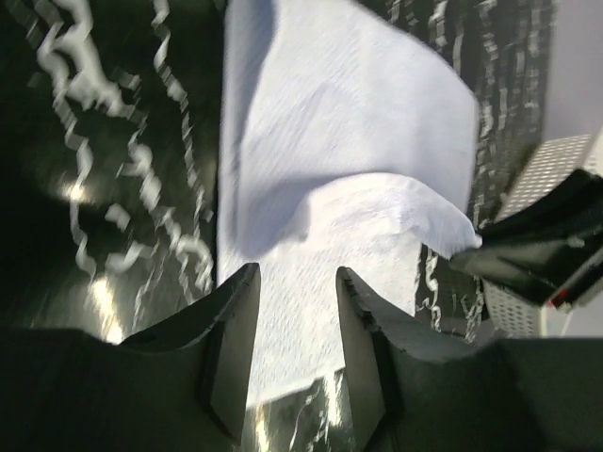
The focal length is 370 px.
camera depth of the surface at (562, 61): 64.7 cm.
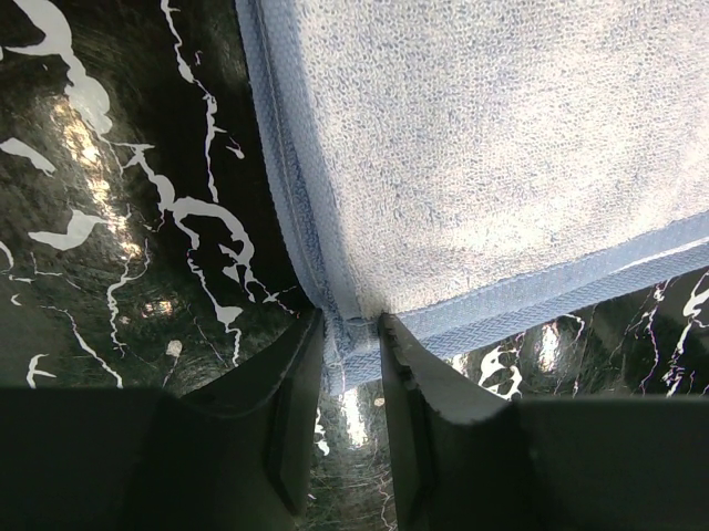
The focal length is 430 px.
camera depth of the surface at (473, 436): 4.4 cm.
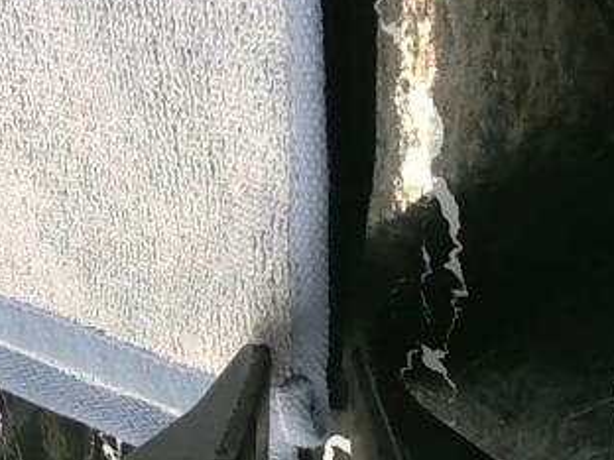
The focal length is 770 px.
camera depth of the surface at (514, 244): 12.4 cm.
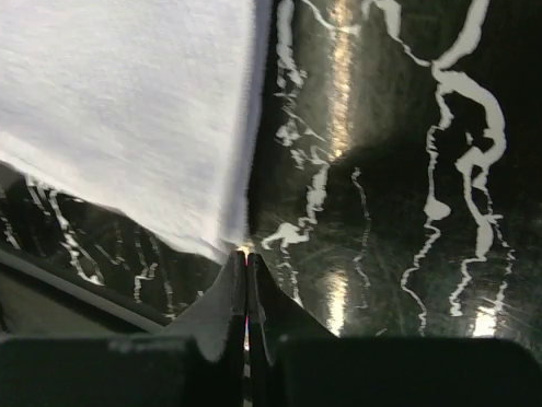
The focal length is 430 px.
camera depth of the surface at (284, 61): 13.7 cm.
